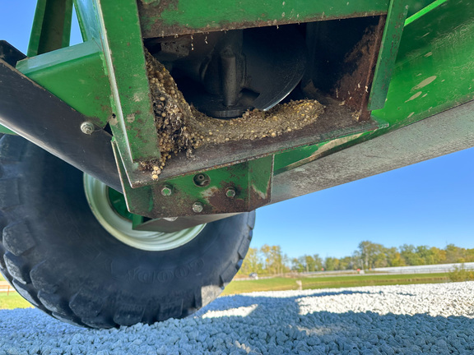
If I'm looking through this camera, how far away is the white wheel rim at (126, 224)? ~3.18 metres
